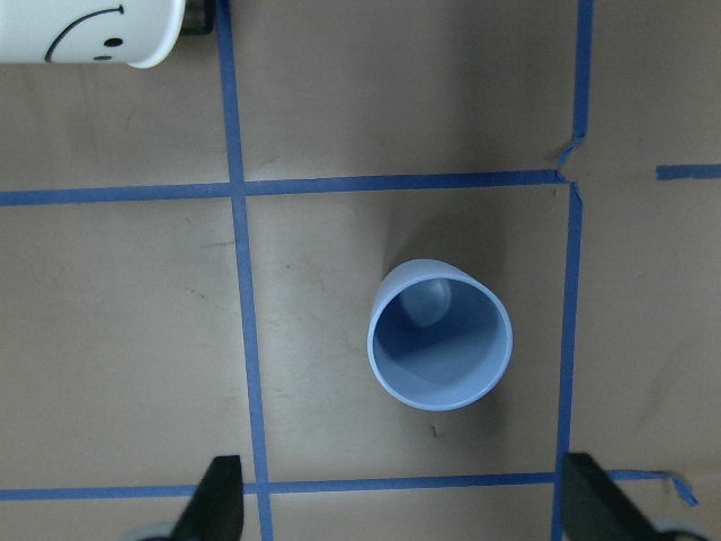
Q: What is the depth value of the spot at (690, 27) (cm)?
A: 34.7
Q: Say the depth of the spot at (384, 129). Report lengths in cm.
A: 36.1
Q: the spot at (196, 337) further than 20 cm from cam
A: yes
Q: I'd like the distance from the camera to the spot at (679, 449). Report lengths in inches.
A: 16.4
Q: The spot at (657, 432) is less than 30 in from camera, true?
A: yes
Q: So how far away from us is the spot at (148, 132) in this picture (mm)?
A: 360
